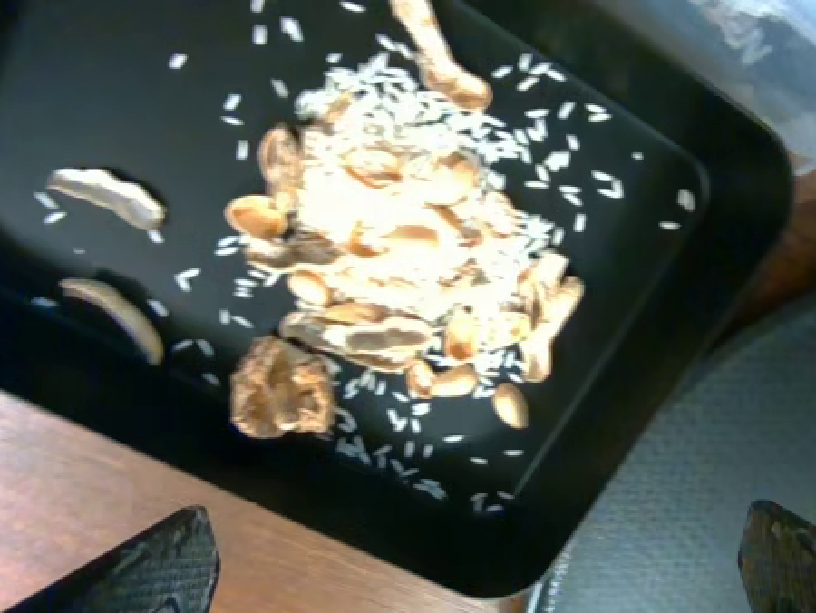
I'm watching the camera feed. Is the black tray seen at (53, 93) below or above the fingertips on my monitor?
Above.

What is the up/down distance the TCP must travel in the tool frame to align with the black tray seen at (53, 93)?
Up 57 millimetres.

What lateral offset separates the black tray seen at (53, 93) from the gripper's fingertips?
Left 141 millimetres.

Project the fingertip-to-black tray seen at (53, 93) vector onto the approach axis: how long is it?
136 millimetres.

